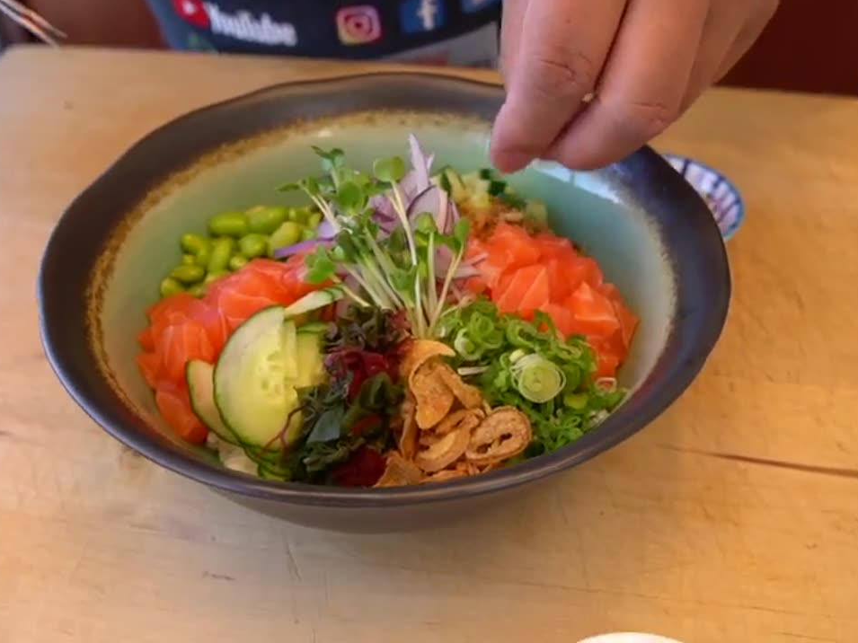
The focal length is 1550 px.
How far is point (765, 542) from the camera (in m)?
0.46
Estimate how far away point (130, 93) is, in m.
0.66
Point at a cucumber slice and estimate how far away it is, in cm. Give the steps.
Location: (257, 382)
Endpoints: (254, 314), (258, 446)
Size in the image = √((258 - 254)² + (446 - 314)²) = 132 px
Actual size ≈ 3.9 cm
Distance = focal length · actual size / size in the image = 1550 · 3.9 / 132 = 45.8 cm
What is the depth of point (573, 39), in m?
0.42
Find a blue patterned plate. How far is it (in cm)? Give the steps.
Location: (713, 192)
Endpoints: (676, 154), (741, 224)
Size in the image = √((741 - 676)² + (224 - 154)²) = 96 px
Actual size ≈ 3.5 cm
Distance = focal length · actual size / size in the image = 1550 · 3.5 / 96 = 56.5 cm
